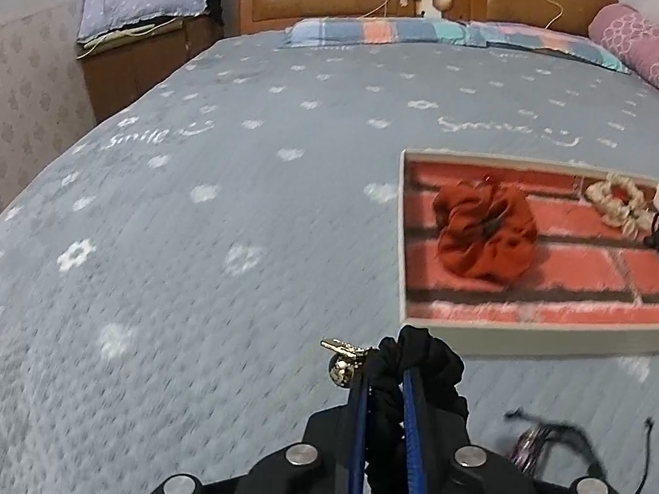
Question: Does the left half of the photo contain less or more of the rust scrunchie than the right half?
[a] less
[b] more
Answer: a

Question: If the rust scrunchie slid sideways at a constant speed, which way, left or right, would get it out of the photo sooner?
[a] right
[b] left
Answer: a

